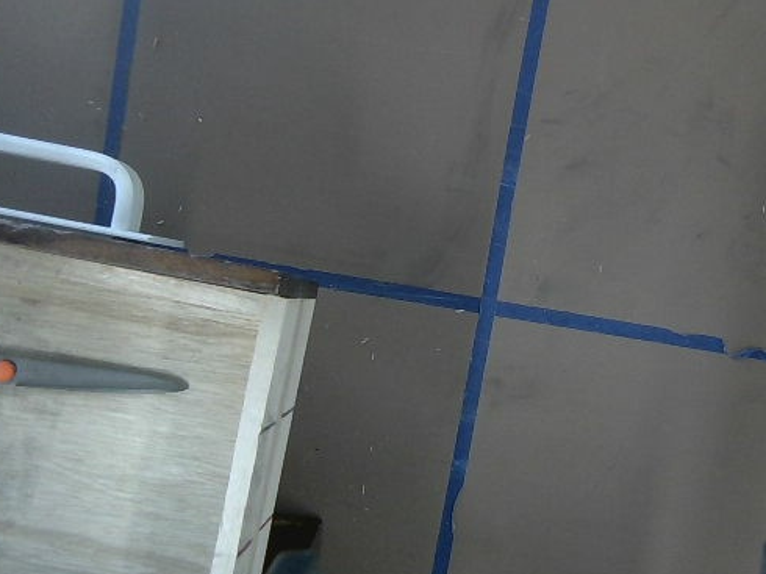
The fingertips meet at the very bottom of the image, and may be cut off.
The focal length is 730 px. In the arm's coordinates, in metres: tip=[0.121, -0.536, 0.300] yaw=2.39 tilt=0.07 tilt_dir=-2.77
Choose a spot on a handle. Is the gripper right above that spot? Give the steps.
Handle: pixel (128, 191)
Where the gripper would land: (491, 371)
Gap right in the picture ≈ -0.155 m
Gap up in the picture ≈ 0.101 m
Picture right, in the arm's axes = (cos(yaw), sin(yaw)) = (cos(2.39), sin(2.39)) = (-0.731, 0.683)
Picture up, in the arm's axes = (-sin(yaw), cos(yaw)) = (-0.683, -0.731)
Move = gap right × picture right + gap up × picture up = -0.155 × (-0.731, 0.683) + 0.101 × (-0.683, -0.731) = (0.044, -0.180) m
Goal = tip + move = (0.121, -0.536) + (0.044, -0.180) = (0.165, -0.716) m
Length of the move = √(0.044² + (-0.180)²) = 0.185 m
Lined up (within 0.02 m)? 0.185 ≥ 0.02, so no
